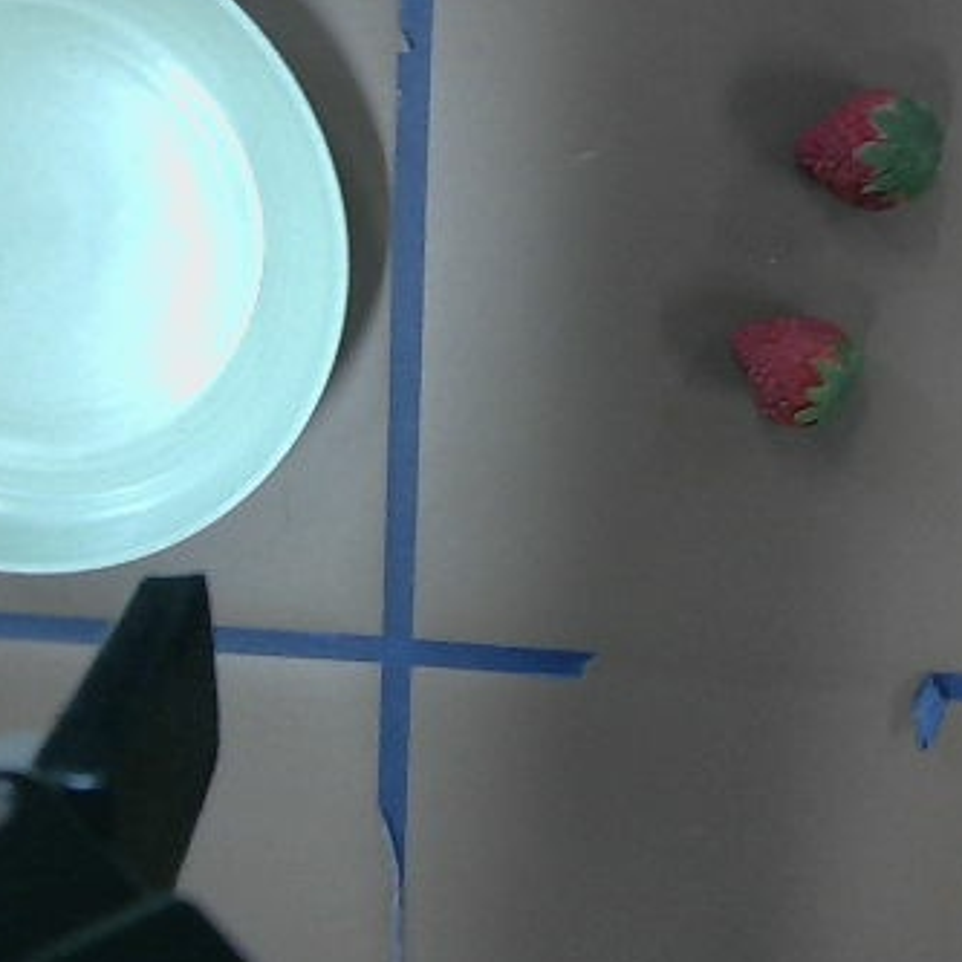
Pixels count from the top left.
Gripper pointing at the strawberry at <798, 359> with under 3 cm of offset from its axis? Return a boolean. false
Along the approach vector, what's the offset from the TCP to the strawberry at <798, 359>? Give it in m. 0.211 m
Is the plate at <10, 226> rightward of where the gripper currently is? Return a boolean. false
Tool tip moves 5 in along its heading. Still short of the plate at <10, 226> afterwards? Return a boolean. true
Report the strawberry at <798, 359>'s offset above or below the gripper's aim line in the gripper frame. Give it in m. down: 0.026 m
